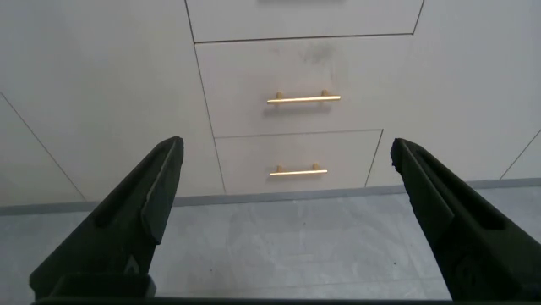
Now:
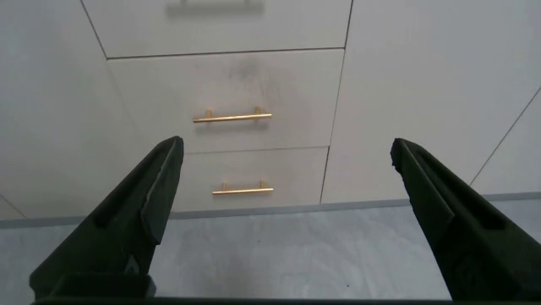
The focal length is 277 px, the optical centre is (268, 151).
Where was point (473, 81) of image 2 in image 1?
[524, 68]
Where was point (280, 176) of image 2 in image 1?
[330, 160]
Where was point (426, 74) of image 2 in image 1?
[482, 60]
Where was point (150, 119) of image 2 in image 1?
[223, 100]
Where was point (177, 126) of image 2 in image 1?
[248, 108]
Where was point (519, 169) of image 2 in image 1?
out of view
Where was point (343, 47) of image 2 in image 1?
[411, 33]
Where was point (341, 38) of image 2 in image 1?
[411, 24]
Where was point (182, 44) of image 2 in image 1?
[268, 28]
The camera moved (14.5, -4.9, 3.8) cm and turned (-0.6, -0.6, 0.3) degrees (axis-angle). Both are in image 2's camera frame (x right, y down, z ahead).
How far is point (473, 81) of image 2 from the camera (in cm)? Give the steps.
Same point in image 1: (524, 68)
Lens distortion: small
Corrected for the turn = (524, 68) rotated by (0.6, 0.6, -0.3) degrees = (530, 63)
Shift in x = 530 − 473 = 57 px
Pixels from centre = 530 − 268 = 262 px
Depth = (focal length × move right − pixels from centre × move ahead) / shift = (277 × 14.5 − 262 × 3.8) / 57 = (4016.5 − 995.6) / 57 = 3020.9 / 57 = 53.0 cm
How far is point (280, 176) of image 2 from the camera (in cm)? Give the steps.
Same point in image 1: (330, 160)
Lens distortion: small
Corrected for the turn = (330, 160) rotated by (0.6, 0.6, -0.3) degrees = (333, 157)
Shift in x = 333 − 280 = 53 px
Pixels from centre = 333 − 268 = 65 px
Depth = (focal length × move right − pixels from centre × move ahead) / shift = (277 × 14.5 − 65 × 3.8) / 53 = (4016.5 − 247) / 53 = 3769.5 / 53 = 71.1 cm
